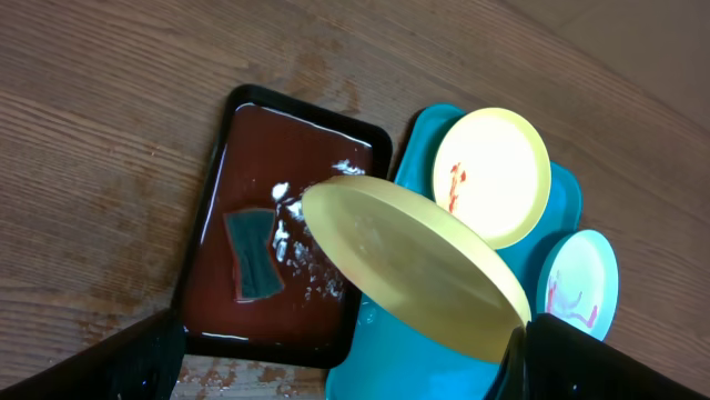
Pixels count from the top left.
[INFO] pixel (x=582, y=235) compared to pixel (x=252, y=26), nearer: pixel (x=252, y=26)
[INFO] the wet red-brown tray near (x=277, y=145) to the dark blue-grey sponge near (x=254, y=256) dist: 12.5 cm
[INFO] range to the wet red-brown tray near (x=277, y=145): 40.3 cm
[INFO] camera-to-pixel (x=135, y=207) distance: 35.7 cm
